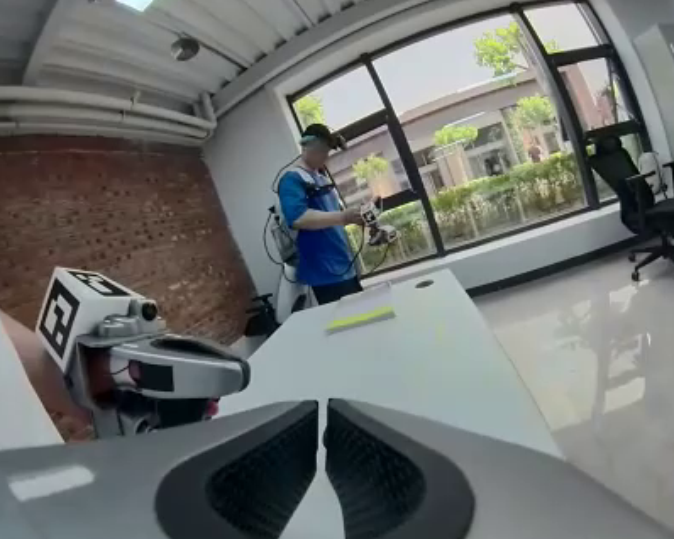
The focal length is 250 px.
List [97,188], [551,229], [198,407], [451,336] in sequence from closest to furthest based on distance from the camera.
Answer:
[198,407]
[451,336]
[97,188]
[551,229]

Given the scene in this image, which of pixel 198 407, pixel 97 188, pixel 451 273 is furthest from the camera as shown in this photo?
pixel 97 188

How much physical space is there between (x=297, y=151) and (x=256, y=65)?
1.062 metres

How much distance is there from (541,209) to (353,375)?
2840mm

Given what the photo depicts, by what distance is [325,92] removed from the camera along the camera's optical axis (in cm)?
250.0

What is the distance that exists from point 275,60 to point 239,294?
2500 mm

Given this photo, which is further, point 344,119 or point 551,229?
point 344,119

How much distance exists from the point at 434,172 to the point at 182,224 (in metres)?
2.568

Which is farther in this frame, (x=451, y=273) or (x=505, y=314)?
(x=505, y=314)

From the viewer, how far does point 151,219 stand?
1.941m

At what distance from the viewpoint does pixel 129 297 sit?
19.2cm

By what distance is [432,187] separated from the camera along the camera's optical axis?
2.497 meters

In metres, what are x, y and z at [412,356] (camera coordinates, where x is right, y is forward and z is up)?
(0.133, 0.428, -0.152)

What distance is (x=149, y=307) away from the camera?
208mm

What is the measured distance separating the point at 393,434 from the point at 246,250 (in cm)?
302.5

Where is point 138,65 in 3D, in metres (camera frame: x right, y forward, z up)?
(-1.674, 1.498, 1.783)

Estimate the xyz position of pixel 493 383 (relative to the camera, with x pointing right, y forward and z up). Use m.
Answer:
(0.206, 0.292, -0.147)

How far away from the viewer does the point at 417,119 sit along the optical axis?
2362mm

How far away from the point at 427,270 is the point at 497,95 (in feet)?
6.372

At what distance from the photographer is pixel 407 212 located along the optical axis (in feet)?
8.448

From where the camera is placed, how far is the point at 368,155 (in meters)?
2.581

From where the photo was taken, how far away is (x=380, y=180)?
8.578 ft
